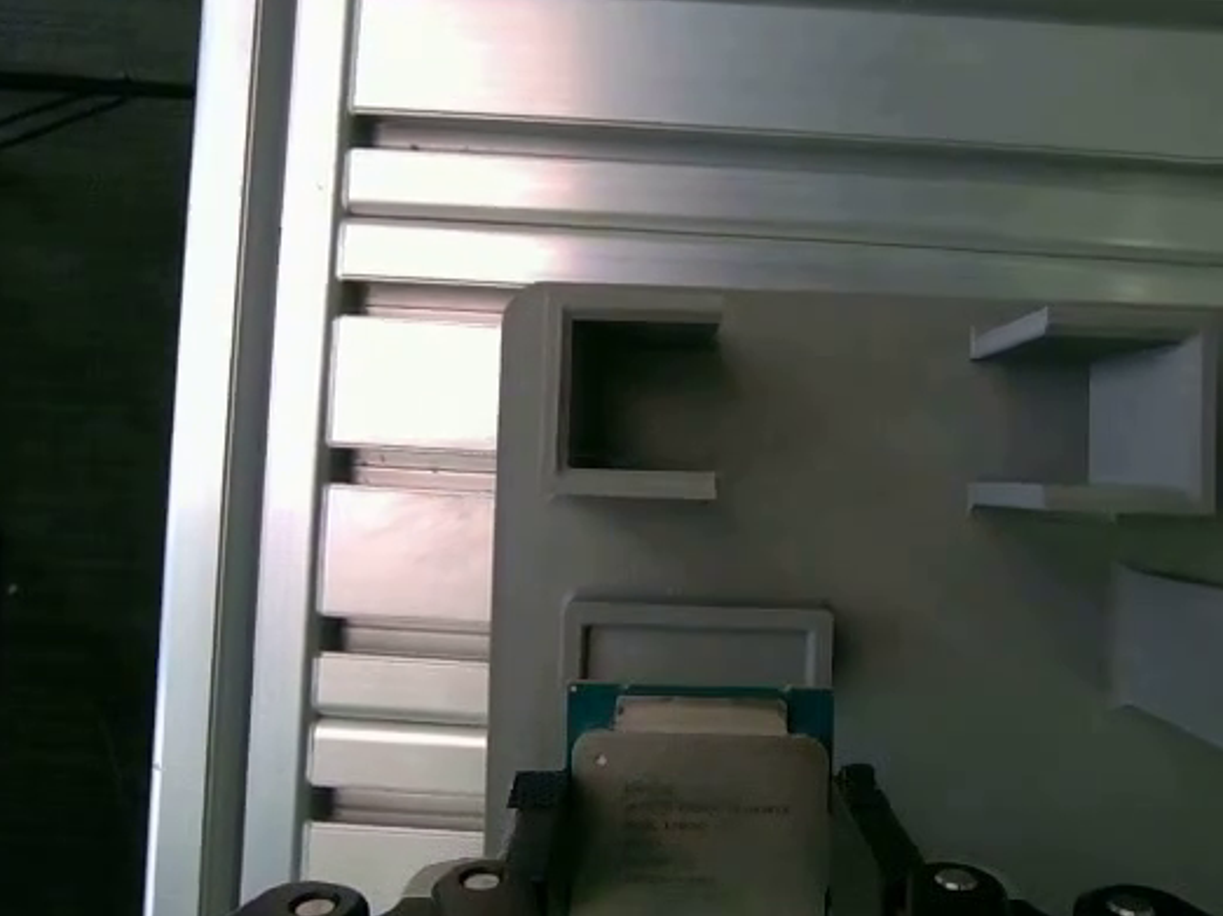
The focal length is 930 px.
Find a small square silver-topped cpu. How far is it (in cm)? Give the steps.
Pixel: (701, 879)
Opposite edges: (579, 856), (825, 862)
Size in pixels = √((825 - 579)² + (862 - 856)²) = 246 px
Physical size ≈ 4.0 cm
Depth = focal length · physical size / size in pixels = 930 · 4.0 / 246 = 15.1 cm
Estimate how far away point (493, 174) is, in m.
0.22
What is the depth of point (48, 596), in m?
1.06
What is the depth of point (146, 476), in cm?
106.5
